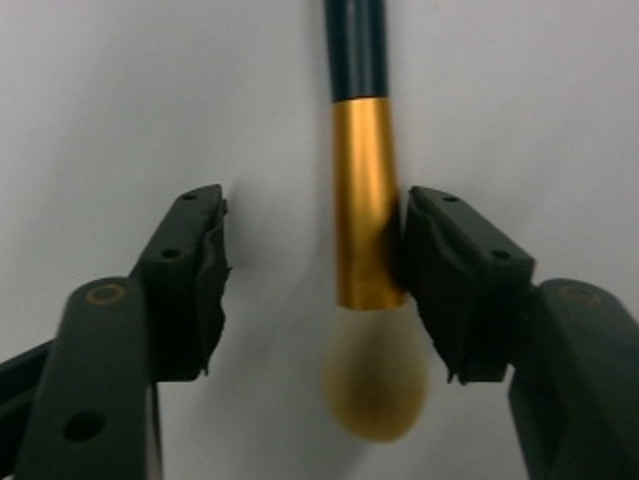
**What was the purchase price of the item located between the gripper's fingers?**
Cannot tell from the photo

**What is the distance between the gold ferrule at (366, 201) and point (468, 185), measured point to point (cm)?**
3.2 cm

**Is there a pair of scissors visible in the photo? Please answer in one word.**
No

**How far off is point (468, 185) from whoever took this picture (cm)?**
10.9 cm

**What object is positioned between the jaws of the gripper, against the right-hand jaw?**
A brush

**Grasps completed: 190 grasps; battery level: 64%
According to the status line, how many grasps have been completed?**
190 grasps

